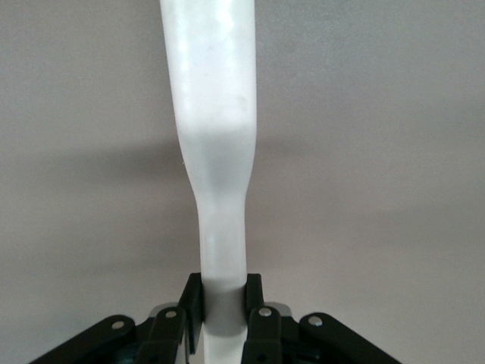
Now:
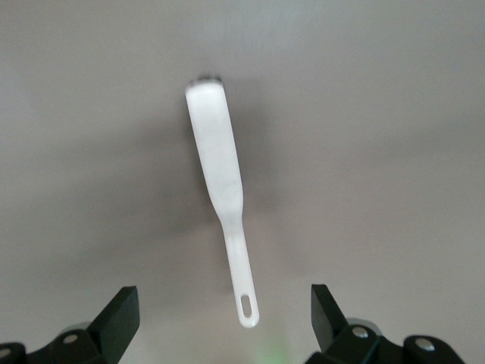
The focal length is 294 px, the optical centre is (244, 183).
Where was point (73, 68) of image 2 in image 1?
out of view
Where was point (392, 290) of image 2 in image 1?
out of view
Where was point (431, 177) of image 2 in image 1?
out of view
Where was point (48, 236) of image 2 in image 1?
out of view
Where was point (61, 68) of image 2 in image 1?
out of view
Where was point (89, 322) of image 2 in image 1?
on the gripper
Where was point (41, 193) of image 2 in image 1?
out of view
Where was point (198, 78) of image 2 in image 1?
out of view
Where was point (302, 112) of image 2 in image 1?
[400, 18]
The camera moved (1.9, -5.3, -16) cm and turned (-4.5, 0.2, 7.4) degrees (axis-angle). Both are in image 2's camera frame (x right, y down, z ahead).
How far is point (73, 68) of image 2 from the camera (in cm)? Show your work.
Same point in image 1: out of view, so can't triangulate
Depth ~ 31.5 cm
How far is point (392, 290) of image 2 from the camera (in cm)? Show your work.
Same point in image 1: out of view, so can't triangulate
Depth ~ 44.7 cm
